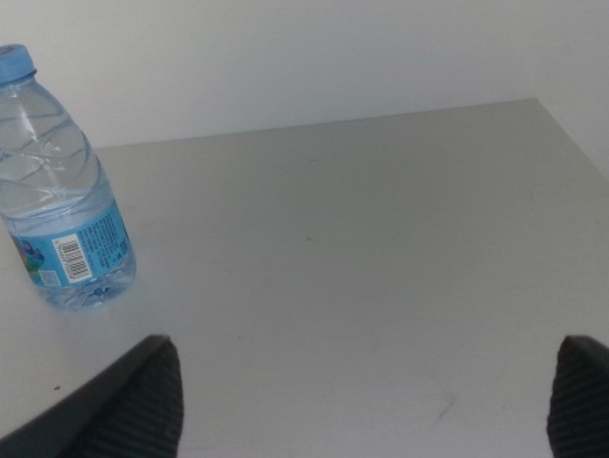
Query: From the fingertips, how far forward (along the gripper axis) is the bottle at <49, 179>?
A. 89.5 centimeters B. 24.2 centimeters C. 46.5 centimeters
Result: B
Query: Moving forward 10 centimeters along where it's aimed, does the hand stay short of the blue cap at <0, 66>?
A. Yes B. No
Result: A
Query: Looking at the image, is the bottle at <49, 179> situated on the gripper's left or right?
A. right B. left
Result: B
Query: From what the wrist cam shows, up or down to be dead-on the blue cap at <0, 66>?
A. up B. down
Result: A
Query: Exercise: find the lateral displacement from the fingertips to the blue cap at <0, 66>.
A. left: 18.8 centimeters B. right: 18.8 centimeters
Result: A
